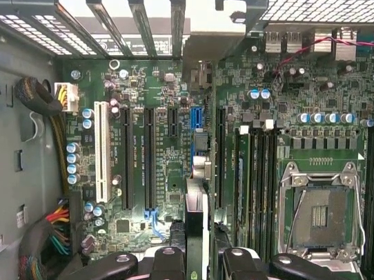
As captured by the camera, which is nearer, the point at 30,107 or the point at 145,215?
the point at 30,107

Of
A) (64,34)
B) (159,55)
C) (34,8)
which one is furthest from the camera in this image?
(159,55)

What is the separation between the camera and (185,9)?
0.139 meters

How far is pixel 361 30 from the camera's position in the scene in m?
0.219

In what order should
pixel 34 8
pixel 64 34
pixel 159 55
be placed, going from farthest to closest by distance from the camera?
pixel 159 55 > pixel 64 34 > pixel 34 8

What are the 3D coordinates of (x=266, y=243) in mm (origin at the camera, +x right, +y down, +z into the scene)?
(74, 97, 250)

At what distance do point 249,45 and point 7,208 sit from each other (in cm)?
22.0

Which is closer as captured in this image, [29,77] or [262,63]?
[29,77]

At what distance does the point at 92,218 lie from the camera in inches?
9.53

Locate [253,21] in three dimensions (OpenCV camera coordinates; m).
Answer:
(0.037, -0.066, 0.151)

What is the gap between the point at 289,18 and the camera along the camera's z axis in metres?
0.200

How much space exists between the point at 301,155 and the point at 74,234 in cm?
21.1

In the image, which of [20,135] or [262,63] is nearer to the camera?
[20,135]

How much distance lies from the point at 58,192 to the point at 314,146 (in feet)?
0.763

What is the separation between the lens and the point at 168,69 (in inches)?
9.46

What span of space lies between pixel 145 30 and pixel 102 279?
0.143 meters

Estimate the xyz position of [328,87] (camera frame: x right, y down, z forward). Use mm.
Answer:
(123, -46, 236)

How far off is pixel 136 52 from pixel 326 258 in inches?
9.88

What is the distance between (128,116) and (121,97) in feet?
0.061

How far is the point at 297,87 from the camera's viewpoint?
23.4 centimetres

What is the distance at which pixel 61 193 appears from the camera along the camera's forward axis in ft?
0.789

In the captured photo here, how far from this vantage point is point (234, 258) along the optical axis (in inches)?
3.82

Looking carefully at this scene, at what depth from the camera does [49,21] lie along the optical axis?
15.0 cm
